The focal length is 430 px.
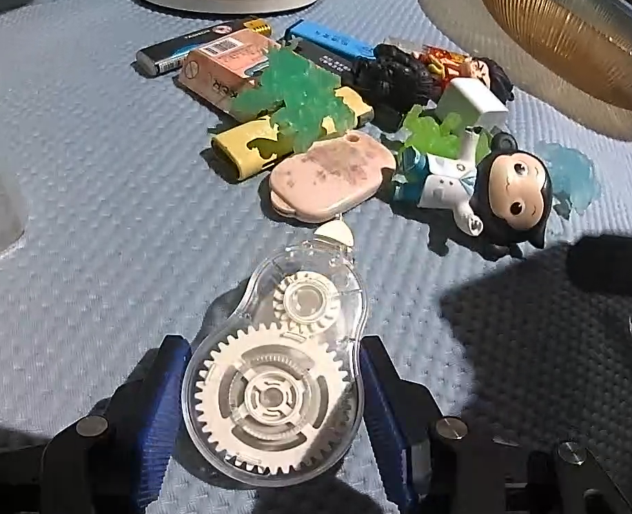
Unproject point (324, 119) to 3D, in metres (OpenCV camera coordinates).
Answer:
(0.004, -0.056, 0.168)

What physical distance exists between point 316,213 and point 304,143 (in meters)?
0.03

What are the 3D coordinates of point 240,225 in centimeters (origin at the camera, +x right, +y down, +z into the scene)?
(-2.8, -1.2, 15.6)

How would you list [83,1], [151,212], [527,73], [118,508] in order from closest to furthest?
[118,508], [151,212], [83,1], [527,73]

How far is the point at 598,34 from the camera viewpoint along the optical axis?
8.61 inches

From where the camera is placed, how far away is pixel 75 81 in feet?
0.60

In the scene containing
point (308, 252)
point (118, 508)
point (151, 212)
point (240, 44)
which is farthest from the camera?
point (240, 44)

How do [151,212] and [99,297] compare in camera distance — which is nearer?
[99,297]

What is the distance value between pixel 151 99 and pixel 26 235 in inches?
3.68

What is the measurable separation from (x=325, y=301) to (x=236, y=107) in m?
0.10

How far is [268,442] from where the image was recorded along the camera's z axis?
9.7cm

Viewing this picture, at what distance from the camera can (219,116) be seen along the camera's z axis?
0.615 feet

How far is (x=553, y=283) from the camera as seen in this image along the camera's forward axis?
0.17 meters

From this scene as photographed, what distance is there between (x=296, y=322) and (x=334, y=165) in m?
0.08

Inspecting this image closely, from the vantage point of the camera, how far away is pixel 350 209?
0.17 metres

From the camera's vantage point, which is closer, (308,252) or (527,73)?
(308,252)

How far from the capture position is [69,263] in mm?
131

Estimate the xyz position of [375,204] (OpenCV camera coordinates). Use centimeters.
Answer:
(2.5, -2.2, 17.5)

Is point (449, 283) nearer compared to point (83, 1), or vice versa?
point (449, 283)

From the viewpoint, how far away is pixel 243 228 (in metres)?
0.16

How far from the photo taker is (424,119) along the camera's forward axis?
0.595ft

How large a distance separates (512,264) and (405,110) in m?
0.09

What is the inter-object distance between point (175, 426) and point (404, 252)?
107mm
